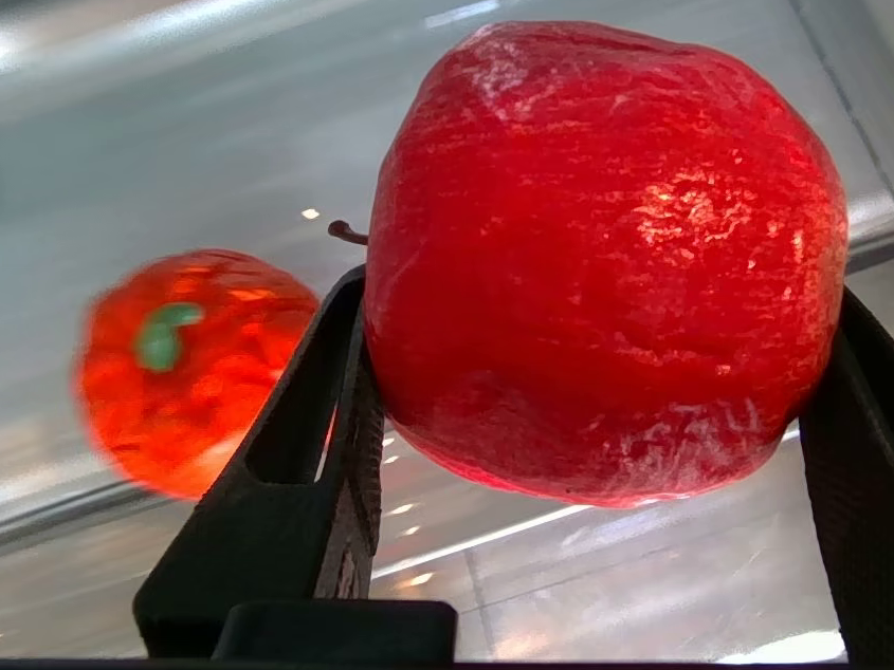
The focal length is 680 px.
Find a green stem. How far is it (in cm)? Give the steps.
Pixel: (160, 337)
Edges: (144, 368), (184, 302)
Apparent size = sqrt((184 - 144)**2 + (368 - 302)**2) = 77 px
True size ~ 2.1 cm
Distance from the camera = focal length * true size / apparent size = 680 * 2.1 / 77 = 18.5 cm
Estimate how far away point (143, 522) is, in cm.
29.6
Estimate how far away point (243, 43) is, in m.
0.27
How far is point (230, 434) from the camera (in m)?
0.19
